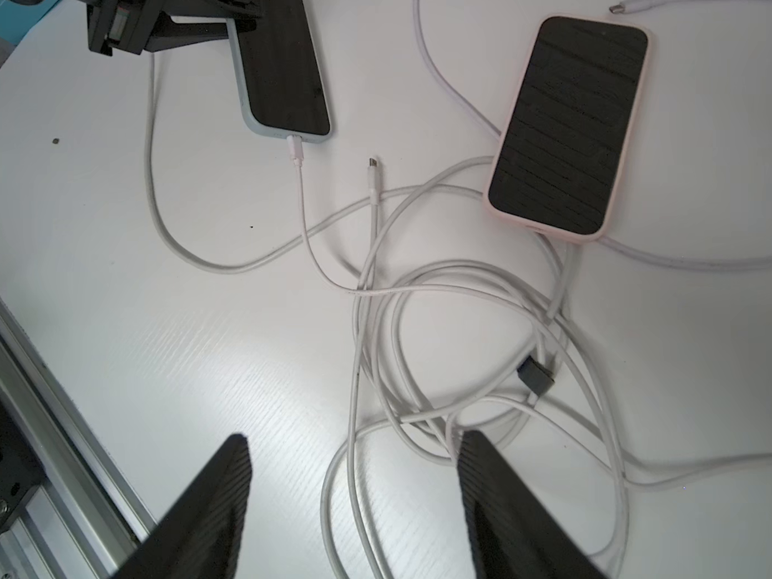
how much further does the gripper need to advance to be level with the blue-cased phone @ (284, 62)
The approach depth from the fingertips to the blue-cased phone @ (284, 62) is about 0.270 meters.
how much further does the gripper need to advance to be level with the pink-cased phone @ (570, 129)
The approach depth from the fingertips to the pink-cased phone @ (570, 129) is about 0.201 meters.
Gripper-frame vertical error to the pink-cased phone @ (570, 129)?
The TCP, moving up or down in gripper coordinates to center on the pink-cased phone @ (570, 129), needs to go 0.039 meters up.
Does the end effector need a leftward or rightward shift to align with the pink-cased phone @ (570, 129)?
Relative to the gripper, the pink-cased phone @ (570, 129) is on the right.
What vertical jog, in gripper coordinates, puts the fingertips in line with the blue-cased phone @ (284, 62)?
The up/down move of the end effector in its own frame that lines it up with the blue-cased phone @ (284, 62) is 0.074 meters up.
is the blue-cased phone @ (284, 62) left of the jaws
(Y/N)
Y
